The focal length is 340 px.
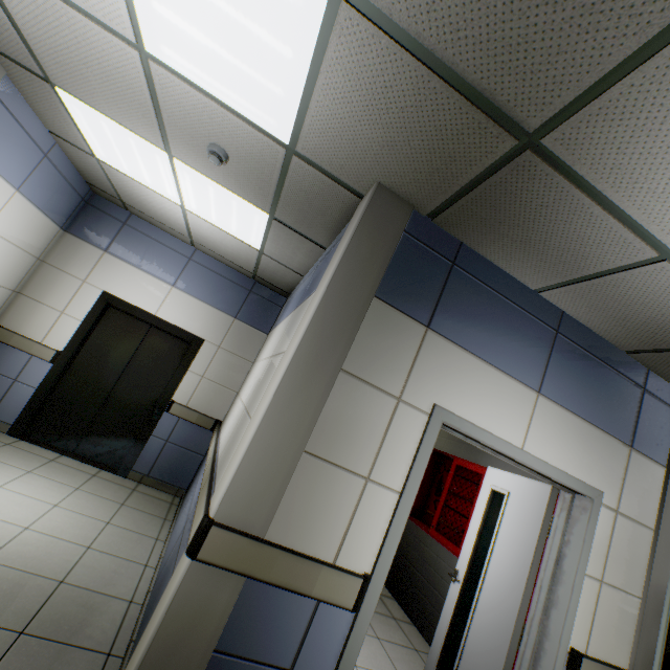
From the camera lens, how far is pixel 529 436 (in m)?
2.33

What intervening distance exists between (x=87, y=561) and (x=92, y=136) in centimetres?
382

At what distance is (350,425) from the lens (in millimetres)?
1944

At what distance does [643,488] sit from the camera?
2.62m

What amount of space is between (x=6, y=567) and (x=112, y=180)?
12.9 ft

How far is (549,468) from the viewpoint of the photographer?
7.58 ft

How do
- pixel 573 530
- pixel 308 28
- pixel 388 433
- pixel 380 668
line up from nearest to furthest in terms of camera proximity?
pixel 308 28, pixel 388 433, pixel 573 530, pixel 380 668

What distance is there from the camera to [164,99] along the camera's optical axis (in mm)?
2309

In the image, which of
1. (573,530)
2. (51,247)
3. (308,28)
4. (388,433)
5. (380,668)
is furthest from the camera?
(51,247)

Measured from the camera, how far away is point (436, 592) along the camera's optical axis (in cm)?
416

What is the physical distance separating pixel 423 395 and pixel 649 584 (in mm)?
2350

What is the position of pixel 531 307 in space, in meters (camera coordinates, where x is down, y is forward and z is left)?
(-0.20, 2.46, -1.44)

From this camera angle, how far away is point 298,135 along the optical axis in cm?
209

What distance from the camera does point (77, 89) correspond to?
264 centimetres

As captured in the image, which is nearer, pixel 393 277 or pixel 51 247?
pixel 393 277

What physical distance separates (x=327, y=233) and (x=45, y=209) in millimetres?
3688

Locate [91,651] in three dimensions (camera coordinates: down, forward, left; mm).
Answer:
(1904, 2014, 1463)

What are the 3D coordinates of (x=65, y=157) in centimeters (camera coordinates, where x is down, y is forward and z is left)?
(-211, 398, 320)

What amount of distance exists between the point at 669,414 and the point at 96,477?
6.01 meters

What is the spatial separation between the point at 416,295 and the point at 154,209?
3.87m

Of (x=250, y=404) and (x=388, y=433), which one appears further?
(x=250, y=404)

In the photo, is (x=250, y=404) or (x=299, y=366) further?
(x=250, y=404)

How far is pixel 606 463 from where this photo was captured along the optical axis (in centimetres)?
253
